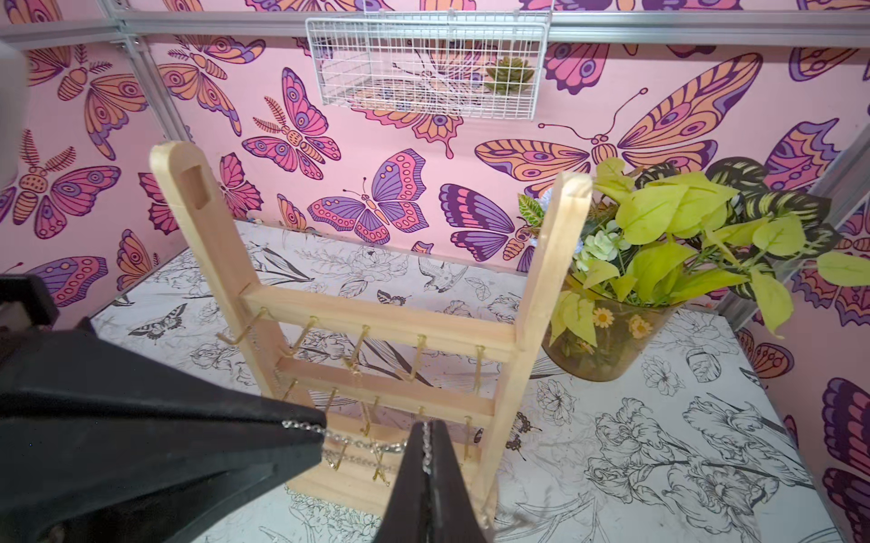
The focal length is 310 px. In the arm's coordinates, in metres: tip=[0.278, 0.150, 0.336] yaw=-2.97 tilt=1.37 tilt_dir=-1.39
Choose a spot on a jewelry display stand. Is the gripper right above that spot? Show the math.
Jewelry display stand: at (386, 324)
Spot straight below the gripper: below the image
Error right in the image ~ -0.032 m
Error up in the image ~ 0.099 m
Image right, in the arm's axes = (cos(yaw), sin(yaw)) = (cos(-2.97), sin(-2.97)) = (-0.985, -0.171)
Image up, in the arm's axes = (-sin(yaw), cos(yaw)) = (0.171, -0.985)
Move = error right * image right + error up * image up = -0.032 * (-0.985, -0.171) + 0.099 * (0.171, -0.985) = (0.048, -0.092) m
New position = tip + move = (0.278, 0.150) + (0.048, -0.092) = (0.326, 0.058) m
Length of the move = sqrt(0.048**2 + (-0.092)**2) = 0.104 m
Lined up (within 0.02 m)? 0.104 >= 0.02, so no
